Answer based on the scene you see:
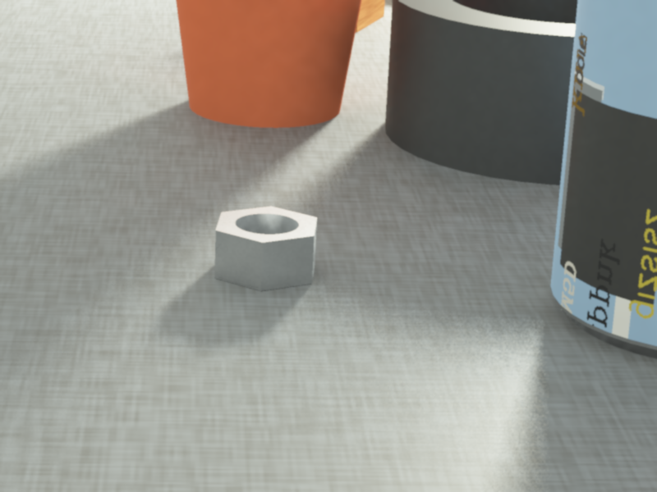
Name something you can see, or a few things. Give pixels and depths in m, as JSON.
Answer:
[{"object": "nut", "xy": [265, 248], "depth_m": 0.434}]

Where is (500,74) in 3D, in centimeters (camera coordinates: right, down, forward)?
(5.4, -5.4, 53.0)

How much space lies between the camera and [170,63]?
666 millimetres

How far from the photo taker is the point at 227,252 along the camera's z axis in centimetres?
44.0

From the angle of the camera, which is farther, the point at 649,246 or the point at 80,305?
the point at 80,305

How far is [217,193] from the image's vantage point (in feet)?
1.686

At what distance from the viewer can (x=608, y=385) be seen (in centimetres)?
39.2

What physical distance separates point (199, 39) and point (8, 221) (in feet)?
0.417

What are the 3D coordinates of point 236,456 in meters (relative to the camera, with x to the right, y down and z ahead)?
(-0.019, 0.043, 0.350)

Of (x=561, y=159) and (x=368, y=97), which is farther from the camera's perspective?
(x=368, y=97)

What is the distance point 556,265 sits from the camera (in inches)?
16.86

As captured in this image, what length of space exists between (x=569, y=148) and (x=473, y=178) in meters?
0.124

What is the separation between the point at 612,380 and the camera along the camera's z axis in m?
0.394

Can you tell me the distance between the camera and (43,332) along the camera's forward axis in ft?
1.333

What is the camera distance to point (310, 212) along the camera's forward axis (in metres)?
0.500

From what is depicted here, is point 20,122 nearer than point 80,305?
No

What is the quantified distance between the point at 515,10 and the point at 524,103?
0.092m

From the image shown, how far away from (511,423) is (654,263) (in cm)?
5.7
